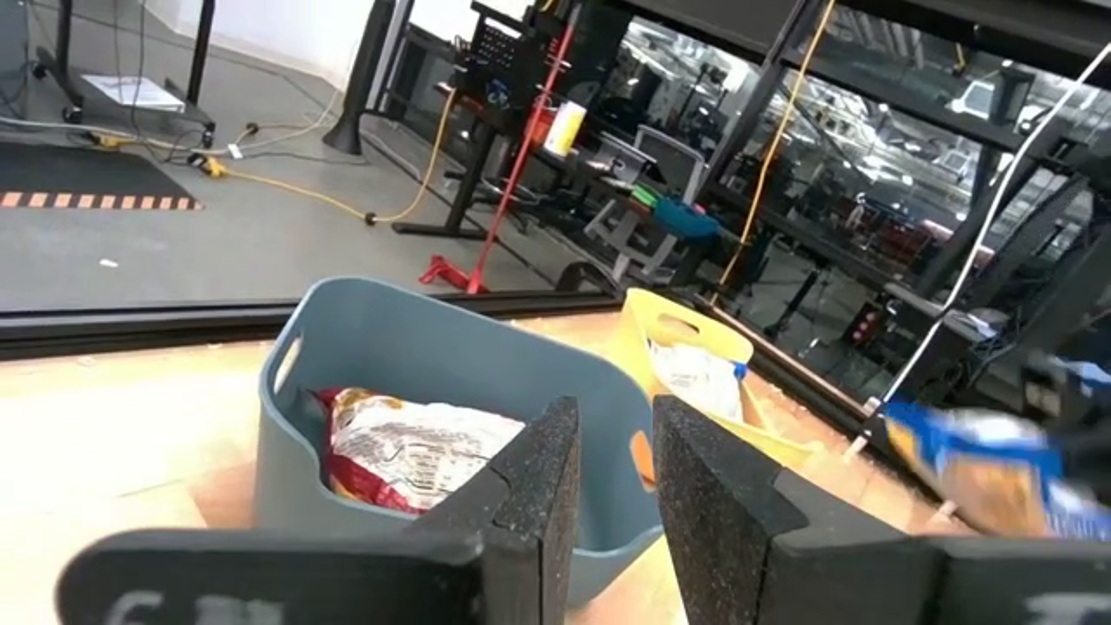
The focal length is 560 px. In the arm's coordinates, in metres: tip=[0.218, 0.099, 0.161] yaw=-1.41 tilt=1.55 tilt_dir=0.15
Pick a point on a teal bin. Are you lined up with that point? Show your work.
Teal bin: pixel (400, 348)
Spot straight below the gripper: below the image
Offset right in the image ≈ -0.058 m
Offset up in the image ≈ 0.208 m
Image right, in the arm's axes = (cos(yaw), sin(yaw)) = (cos(-1.41), sin(-1.41)) = (0.160, -0.987)
Image up, in the arm's axes = (-sin(yaw), cos(yaw)) = (0.987, 0.160)
Move = offset right × image right + offset up × image up = -0.058 × (0.160, -0.987) + 0.208 × (0.987, 0.160) = (0.196, 0.091) m
Target = tip + move = (0.218, 0.099) + (0.196, 0.091) = (0.414, 0.190) m
Length of the move = √(0.196² + 0.091²) = 0.216 m
Lined up (within 0.02 m)? 0.216 ≥ 0.02, so no
